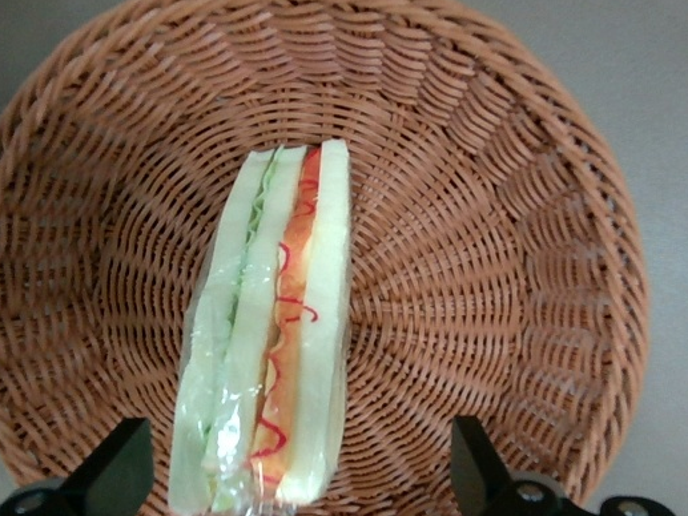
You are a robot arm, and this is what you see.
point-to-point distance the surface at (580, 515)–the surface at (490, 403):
15.7 cm
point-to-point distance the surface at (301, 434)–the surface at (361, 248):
11.3 cm
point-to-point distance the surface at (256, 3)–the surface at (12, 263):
15.6 cm
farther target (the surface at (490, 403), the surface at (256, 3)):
The surface at (490, 403)
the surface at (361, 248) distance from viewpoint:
25.0 cm
